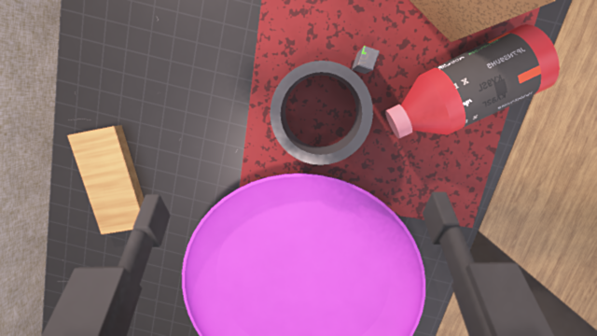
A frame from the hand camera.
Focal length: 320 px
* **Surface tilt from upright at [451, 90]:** 70°
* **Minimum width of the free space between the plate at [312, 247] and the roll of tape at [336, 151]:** 15mm
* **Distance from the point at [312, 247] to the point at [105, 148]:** 256mm
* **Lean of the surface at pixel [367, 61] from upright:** 89°
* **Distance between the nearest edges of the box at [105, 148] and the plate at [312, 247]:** 59mm
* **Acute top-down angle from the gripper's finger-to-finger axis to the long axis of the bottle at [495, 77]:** 26°
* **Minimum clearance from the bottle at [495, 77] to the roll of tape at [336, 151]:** 16mm
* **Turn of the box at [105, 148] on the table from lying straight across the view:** 79°
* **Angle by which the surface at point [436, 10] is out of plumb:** 0°
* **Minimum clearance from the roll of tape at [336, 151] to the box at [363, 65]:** 6mm
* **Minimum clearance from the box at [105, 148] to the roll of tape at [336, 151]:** 175mm
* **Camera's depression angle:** 77°
